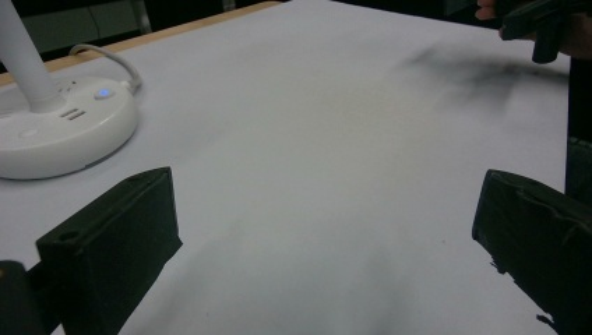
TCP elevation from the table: 7.4cm
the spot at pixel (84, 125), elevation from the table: 2.9cm
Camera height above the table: 15.5cm
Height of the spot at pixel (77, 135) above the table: 2.8cm
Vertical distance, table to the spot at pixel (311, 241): 0.0cm
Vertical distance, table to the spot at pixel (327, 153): 0.0cm
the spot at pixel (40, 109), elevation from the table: 3.5cm
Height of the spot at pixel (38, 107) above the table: 3.7cm
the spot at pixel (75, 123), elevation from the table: 3.0cm
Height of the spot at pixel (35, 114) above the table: 3.2cm
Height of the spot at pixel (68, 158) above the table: 1.7cm
